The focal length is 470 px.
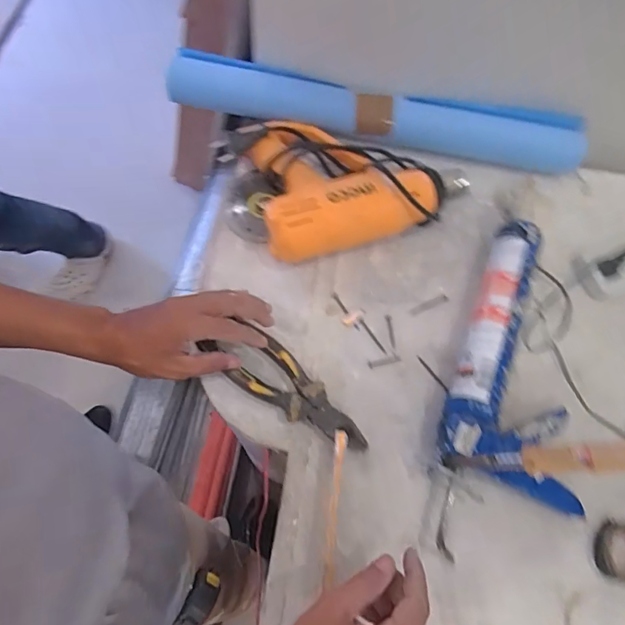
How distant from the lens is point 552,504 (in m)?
0.443

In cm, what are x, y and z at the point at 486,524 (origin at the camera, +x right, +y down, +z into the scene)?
(16.6, 20.1, 44.3)

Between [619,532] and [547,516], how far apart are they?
6.5 centimetres

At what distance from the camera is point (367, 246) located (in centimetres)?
53.8

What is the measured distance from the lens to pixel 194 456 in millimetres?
1170

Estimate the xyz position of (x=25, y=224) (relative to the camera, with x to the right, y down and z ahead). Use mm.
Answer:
(-603, -185, 978)

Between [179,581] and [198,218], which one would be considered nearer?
[179,581]

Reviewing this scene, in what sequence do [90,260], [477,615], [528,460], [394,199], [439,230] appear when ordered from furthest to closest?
[90,260], [439,230], [394,199], [477,615], [528,460]

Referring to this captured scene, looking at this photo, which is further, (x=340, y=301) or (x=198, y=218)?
(x=198, y=218)

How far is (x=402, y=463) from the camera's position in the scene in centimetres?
46.0

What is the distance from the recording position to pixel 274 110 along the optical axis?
57.6 centimetres

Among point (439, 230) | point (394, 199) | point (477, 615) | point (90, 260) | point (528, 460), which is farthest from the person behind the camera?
point (90, 260)

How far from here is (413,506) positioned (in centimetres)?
44.5

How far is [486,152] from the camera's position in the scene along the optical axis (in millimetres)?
589

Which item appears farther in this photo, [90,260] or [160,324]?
[90,260]

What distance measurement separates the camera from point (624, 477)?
1.544ft

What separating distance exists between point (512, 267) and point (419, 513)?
0.266 meters

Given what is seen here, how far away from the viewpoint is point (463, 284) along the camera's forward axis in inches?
21.16

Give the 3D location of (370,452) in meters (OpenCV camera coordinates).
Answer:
(0.058, 0.139, 0.464)

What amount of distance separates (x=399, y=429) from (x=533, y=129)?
393 mm

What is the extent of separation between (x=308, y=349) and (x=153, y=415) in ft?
2.602

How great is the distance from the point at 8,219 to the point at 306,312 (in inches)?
29.93

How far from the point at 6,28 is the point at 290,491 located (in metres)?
2.140
